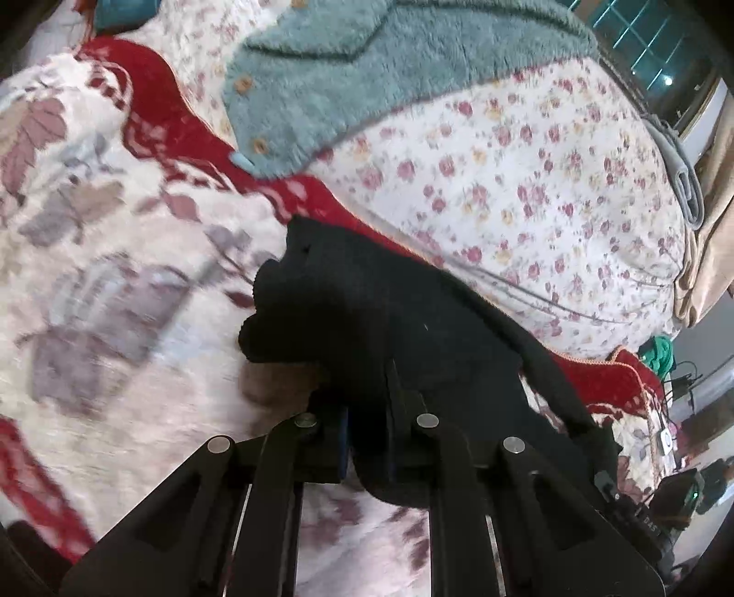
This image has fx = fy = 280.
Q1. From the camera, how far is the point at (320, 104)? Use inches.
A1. 12.2 inches

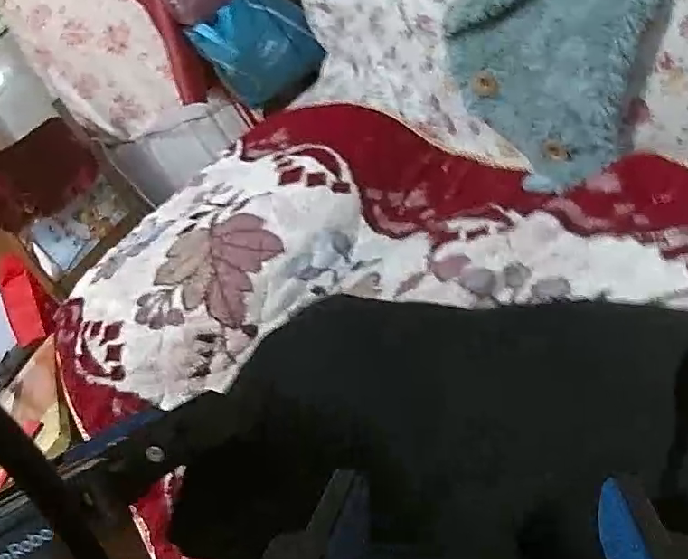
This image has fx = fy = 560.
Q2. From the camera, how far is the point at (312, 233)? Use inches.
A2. 23.7 inches

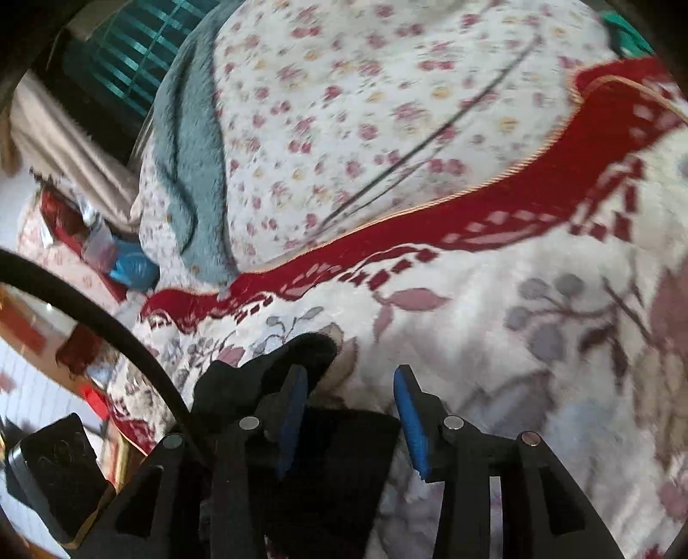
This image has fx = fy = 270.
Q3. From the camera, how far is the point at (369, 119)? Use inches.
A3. 12.3 inches

